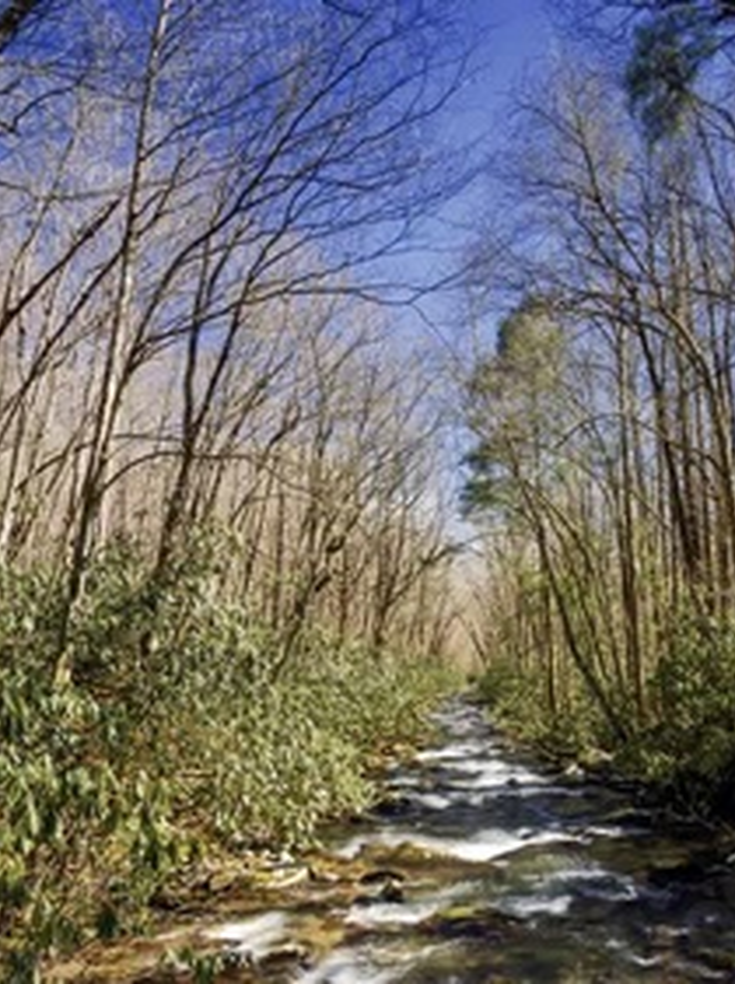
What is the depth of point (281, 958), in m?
6.781
